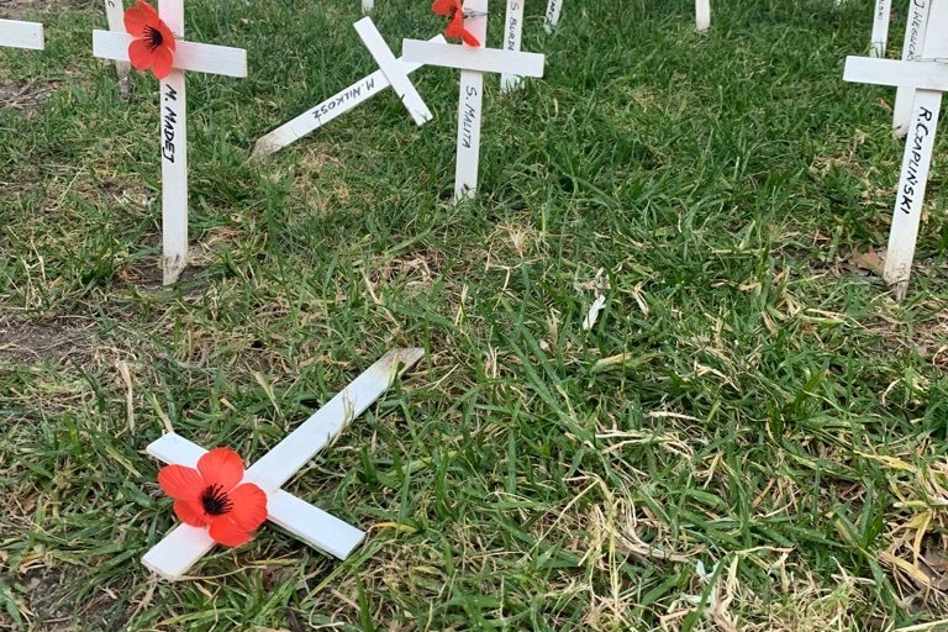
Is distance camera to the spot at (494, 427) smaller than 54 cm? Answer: No.
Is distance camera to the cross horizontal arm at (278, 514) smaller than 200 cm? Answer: Yes.
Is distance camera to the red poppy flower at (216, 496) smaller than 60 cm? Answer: No.
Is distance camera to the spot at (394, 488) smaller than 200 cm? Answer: Yes.
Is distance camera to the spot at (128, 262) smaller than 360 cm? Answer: Yes.
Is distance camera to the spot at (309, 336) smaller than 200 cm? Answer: Yes.
